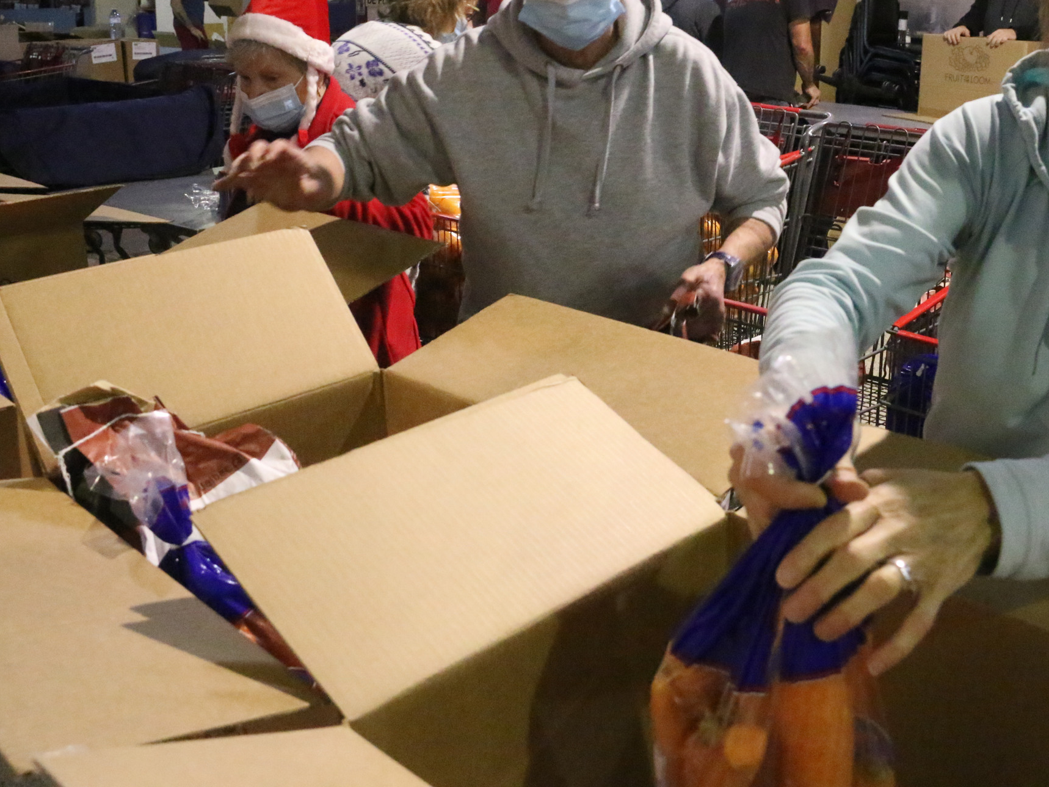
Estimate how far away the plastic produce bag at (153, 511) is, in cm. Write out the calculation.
Opposite edges: (29, 418), (314, 683)
Actual span ≈ 40.0 cm
Apparent span = √((314 − 29)² + (683 − 418)²) = 389 px
Focal length ≈ 1100 px
Depth = focal length × actual span / apparent span = 1100 × 40.0 / 389 = 113.1 cm
